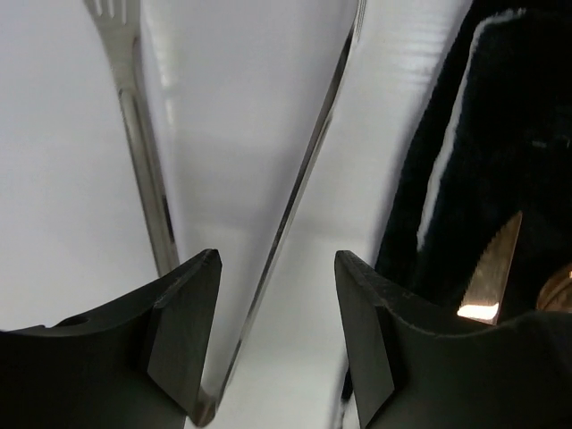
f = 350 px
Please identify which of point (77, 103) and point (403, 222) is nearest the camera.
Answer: Point (403, 222).
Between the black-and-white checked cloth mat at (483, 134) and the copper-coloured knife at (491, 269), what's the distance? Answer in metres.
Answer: 0.061 m.
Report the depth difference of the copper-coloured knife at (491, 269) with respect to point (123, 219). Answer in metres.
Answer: -0.045 m.
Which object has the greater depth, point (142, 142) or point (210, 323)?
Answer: Point (142, 142).
